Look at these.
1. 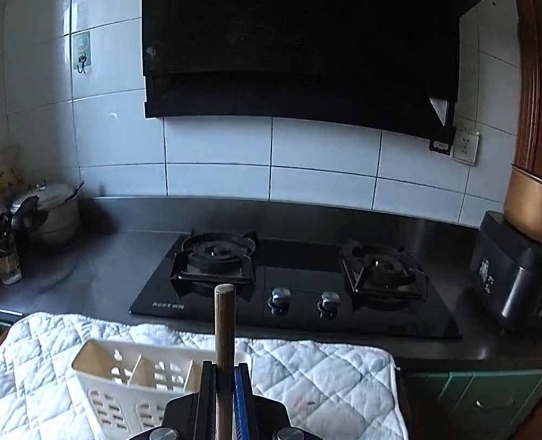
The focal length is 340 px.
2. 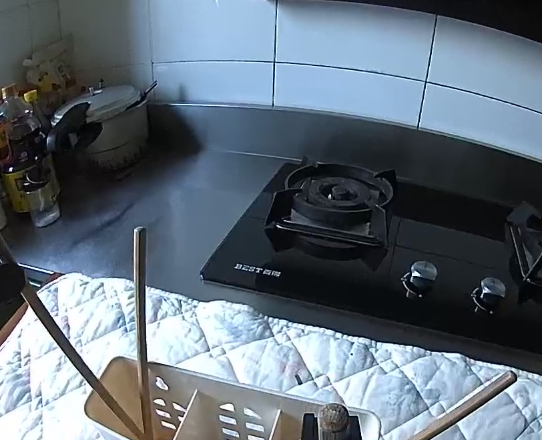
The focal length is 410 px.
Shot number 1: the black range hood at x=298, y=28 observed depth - 80.4 centimetres
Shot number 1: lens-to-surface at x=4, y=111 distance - 95.2 centimetres
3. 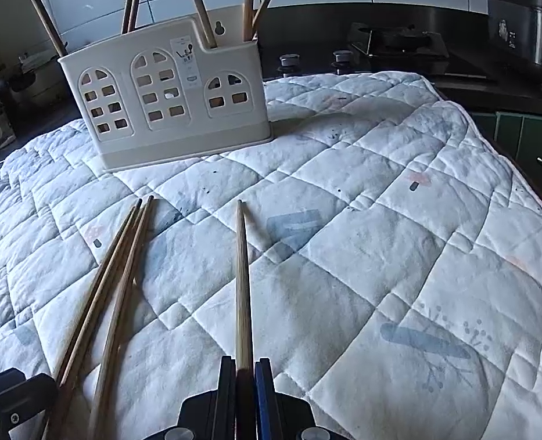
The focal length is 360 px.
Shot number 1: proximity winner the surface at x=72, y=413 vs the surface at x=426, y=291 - The surface at x=72, y=413
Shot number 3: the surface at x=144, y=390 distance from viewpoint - 15.9 centimetres
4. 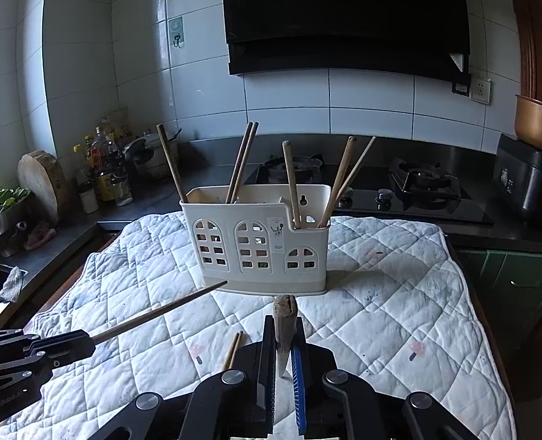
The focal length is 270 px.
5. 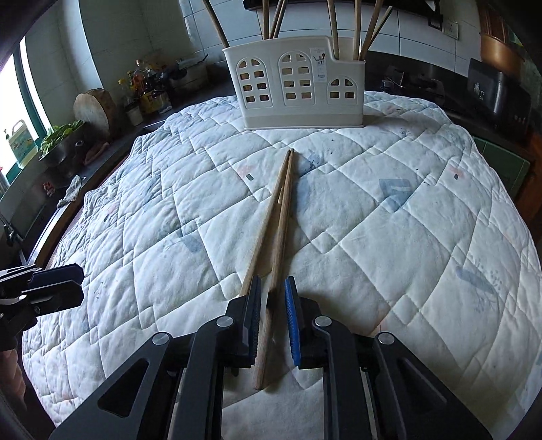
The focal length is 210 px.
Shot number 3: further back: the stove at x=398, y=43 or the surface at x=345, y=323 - The stove at x=398, y=43
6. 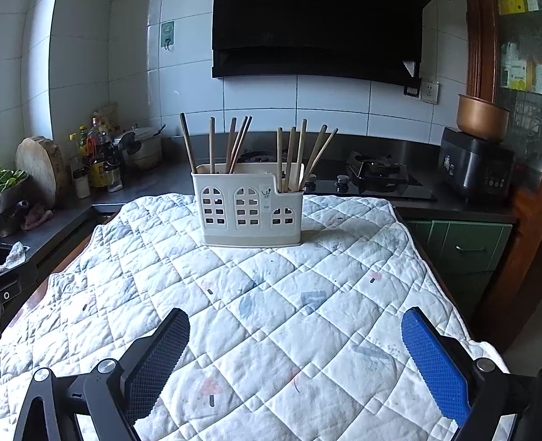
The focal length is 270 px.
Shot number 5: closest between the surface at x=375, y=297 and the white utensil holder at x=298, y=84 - The surface at x=375, y=297
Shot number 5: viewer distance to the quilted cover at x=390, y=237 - 15.0 centimetres
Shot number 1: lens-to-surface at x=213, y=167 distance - 104.5 centimetres
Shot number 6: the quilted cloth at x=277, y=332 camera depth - 32.4 centimetres
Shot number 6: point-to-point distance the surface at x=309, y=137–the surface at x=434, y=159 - 64.7 centimetres
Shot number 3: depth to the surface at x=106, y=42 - 28.5 centimetres
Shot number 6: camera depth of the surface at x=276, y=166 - 49.8 centimetres
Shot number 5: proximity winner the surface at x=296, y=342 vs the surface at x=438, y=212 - The surface at x=296, y=342
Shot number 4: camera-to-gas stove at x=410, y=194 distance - 75.0 centimetres
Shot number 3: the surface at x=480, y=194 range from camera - 25.8 centimetres
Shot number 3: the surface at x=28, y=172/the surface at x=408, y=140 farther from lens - The surface at x=28, y=172
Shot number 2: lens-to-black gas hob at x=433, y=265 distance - 63.3 centimetres
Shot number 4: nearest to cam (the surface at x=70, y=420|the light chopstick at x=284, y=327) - The light chopstick at x=284, y=327
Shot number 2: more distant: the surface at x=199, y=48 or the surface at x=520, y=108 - The surface at x=199, y=48
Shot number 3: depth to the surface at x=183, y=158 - 36.7 centimetres
